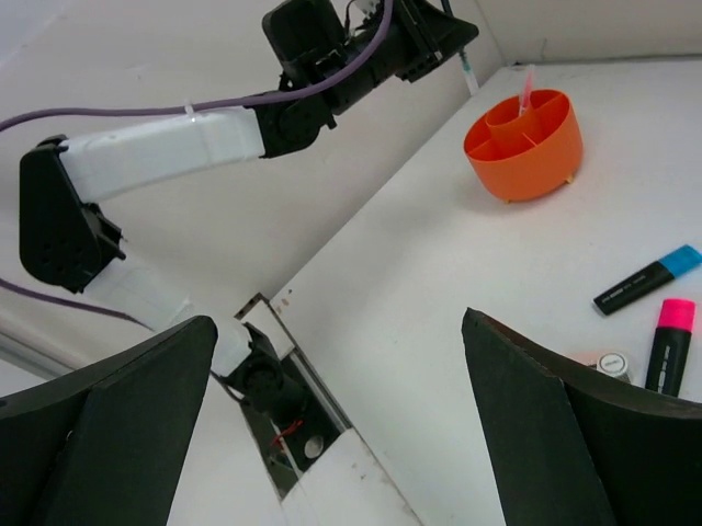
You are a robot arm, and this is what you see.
Which direction, left or right, aligns the end effector with the pink-capped highlighter at pixel (674, 331)? Tell me briefly.
Going by the photo, right.
Please report the left/right offset of the blue-capped highlighter at pixel (686, 258) from the gripper. A rough figure will do. Tell me briefly.
Looks like 34 centimetres to the right.
Tool tip moves 6 centimetres along its heading. Still short of the pink-capped highlighter at pixel (674, 331) afterwards? Return a boolean.
True
What's the remaining forward stroke to the blue-capped highlighter at pixel (686, 258)? A rough figure will do. Answer in a sentence.
That'd be 20 centimetres.
